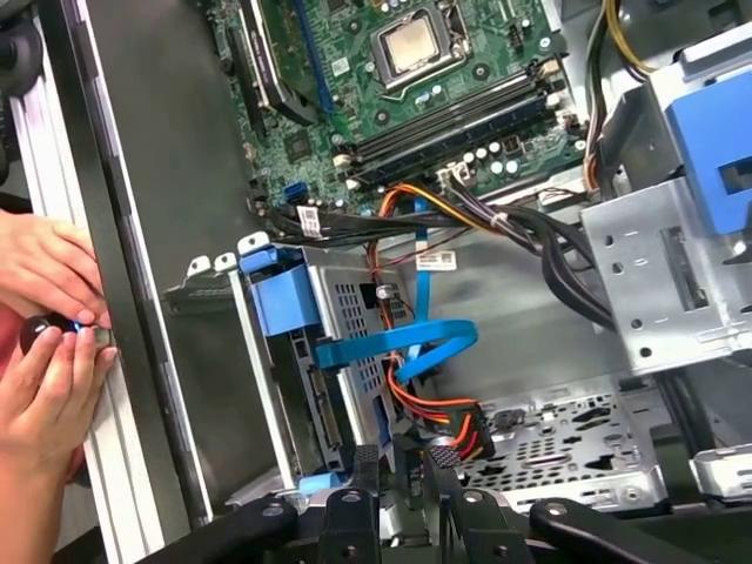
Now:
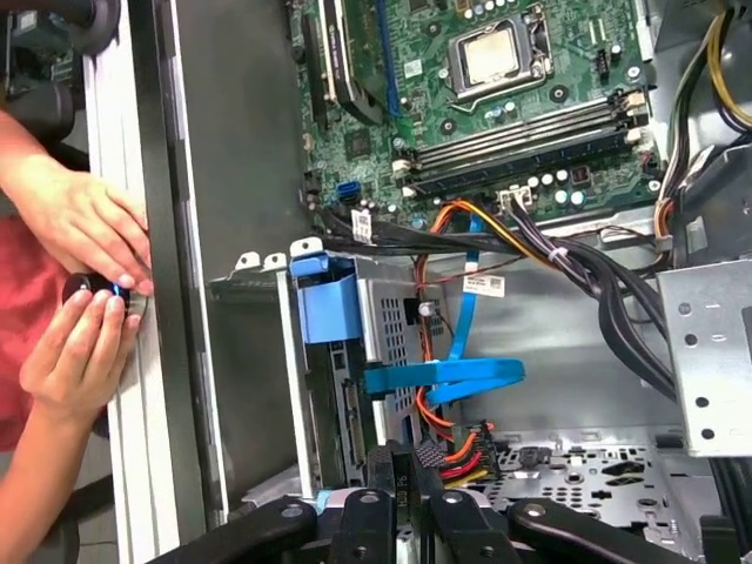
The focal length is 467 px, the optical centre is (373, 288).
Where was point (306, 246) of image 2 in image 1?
[252, 241]
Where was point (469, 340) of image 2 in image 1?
[429, 316]
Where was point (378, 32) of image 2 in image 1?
[302, 35]
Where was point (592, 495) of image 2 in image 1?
[564, 441]
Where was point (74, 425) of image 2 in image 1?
[47, 474]
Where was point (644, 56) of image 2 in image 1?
[552, 27]
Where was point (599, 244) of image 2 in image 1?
[540, 208]
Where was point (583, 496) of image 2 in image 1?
[555, 444]
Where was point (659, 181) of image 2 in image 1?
[584, 140]
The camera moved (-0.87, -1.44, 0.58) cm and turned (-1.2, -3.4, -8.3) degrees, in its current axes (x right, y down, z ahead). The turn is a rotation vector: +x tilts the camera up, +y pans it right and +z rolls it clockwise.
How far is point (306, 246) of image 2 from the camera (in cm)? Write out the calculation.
Same point in image 1: (252, 241)
Lens distortion: small
Corrected for the turn = (252, 241) rotated by (1.2, 3.4, 8.3) degrees = (289, 217)
Shift in y = 217 - 246 = -29 px
Pixels from centre = 217 - 288 = -71 px
Depth = (focal length * move down - pixels from centre * move ahead) / shift = (467 * (-1.44) - (-71) * 0.58) / (-29) = (-672.48 - (-41.18)) / (-29) = -631.3 / (-29) = 21.8 cm
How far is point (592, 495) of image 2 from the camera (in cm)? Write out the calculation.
Same point in image 1: (564, 441)
Lens distortion: small
Corrected for the turn = (564, 441) rotated by (1.2, 3.4, 8.3) degrees = (571, 462)
Shift in y = 462 - 495 = -33 px
Pixels from centre = 462 - 288 = 174 px
Depth = (focal length * move down - pixels from centre * move ahead) / shift = (467 * (-1.44) - 174 * 0.58) / (-33) = (-672.48 - 100.92) / (-33) = -773.4 / (-33) = 23.4 cm
